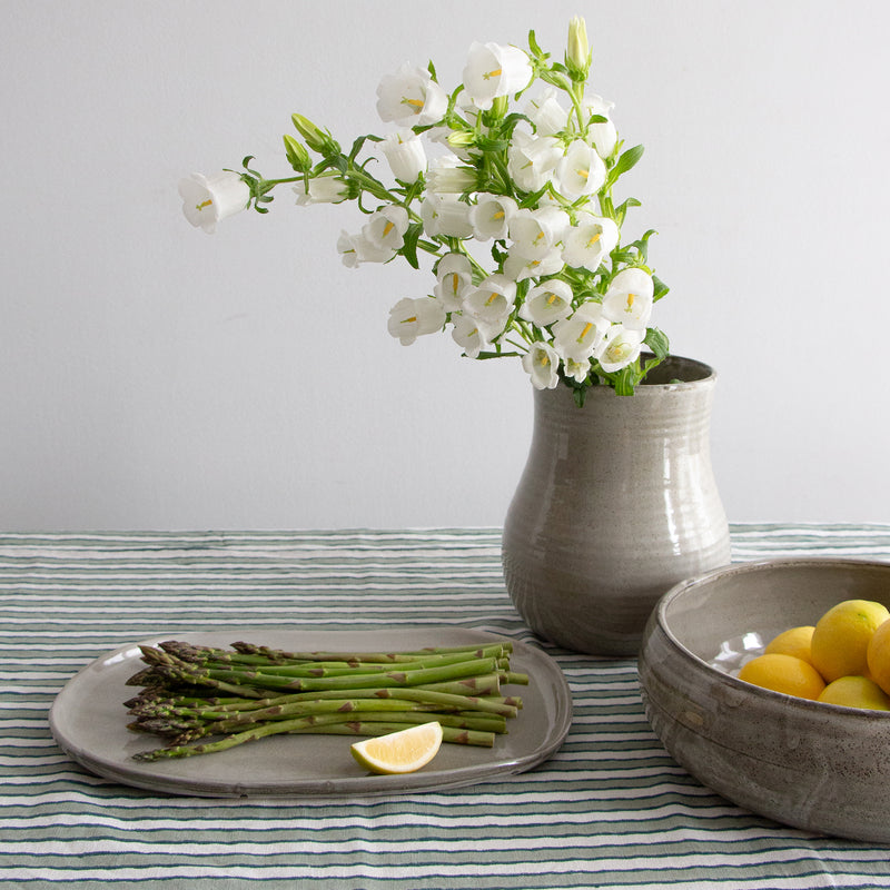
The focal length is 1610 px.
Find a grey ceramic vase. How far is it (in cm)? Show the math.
Position in the image: (614, 507)
Edges: (559, 643), (676, 358)
Size in the image = sqrt((676 - 559)^2 + (643 - 358)^2) = 308 px
Physical size: about 20.9 cm
Distance from the camera = focal length * physical size / size in the image = 1610 * 20.9 / 308 = 109.2 cm
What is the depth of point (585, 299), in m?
0.983
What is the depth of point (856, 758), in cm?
86.9
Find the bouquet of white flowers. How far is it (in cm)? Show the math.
Position in the image: (490, 211)
Edges: (296, 115), (656, 298)
Size in the image = sqrt((656 - 296)^2 + (298 - 115)^2) = 404 px
Physical size: about 24.4 cm
Distance from the camera = focal length * physical size / size in the image = 1610 * 24.4 / 404 = 97.2 cm
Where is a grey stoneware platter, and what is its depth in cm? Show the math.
Position in the image: (303, 757)
Edges: (53, 730), (570, 717)
Size in the image = sqrt((570 - 53)^2 + (730 - 717)^2) = 517 px
Physical size: about 31.8 cm
Distance from the camera = focal length * physical size / size in the image = 1610 * 31.8 / 517 = 99.0 cm
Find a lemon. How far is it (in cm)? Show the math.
Position in the image: (399, 749)
Edges: (357, 760), (441, 739)
Size in the image = sqrt((441 - 357)^2 + (760 - 739)^2) = 87 px
Physical size: about 5.2 cm
Distance from the camera = focal length * physical size / size in the image = 1610 * 5.2 / 87 = 96.2 cm
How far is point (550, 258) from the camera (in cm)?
95.6
